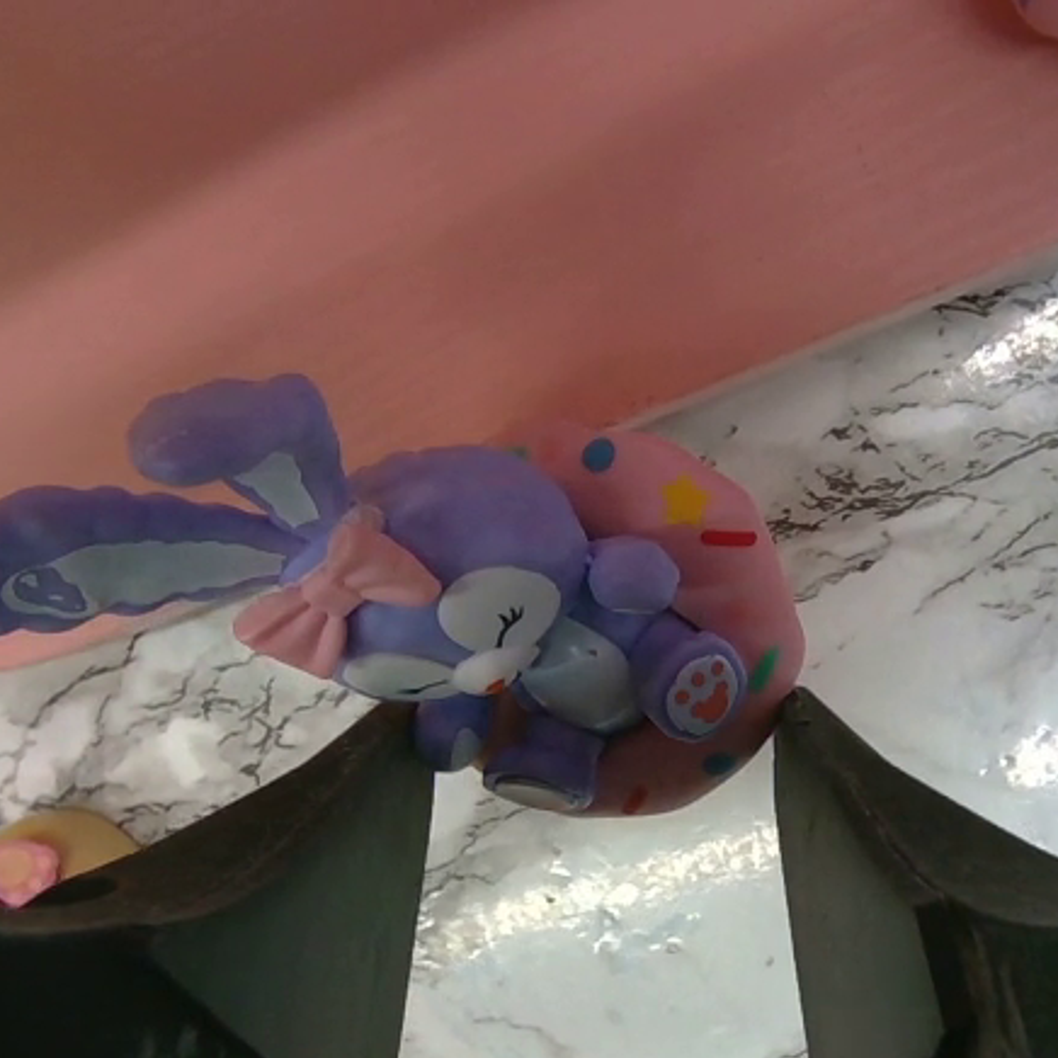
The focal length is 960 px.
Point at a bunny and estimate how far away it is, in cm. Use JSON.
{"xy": [440, 581], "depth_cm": 11.2}
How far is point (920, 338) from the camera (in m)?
0.181
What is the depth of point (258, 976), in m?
0.077
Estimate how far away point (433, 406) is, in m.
0.172
